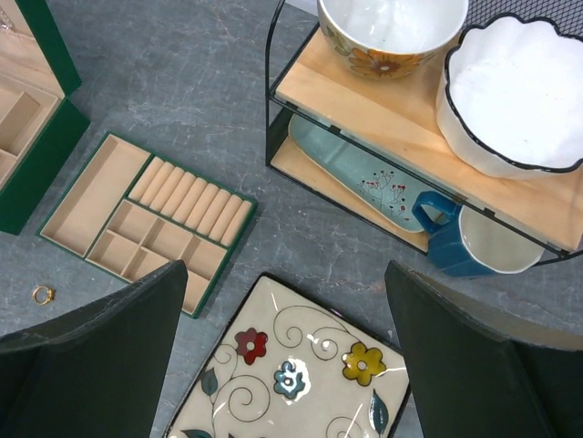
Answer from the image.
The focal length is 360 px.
If the blue mug stays put, must the gripper move to the right to align with it? (Y/N)
Y
I'm trying to figure out the layout here. Is the blue mug on the left or the right of the bowl at (387,27) in the photo?
right
Horizontally in the photo, is the path from the blue mug to the tray at (90,187) to the right or to the left?
left
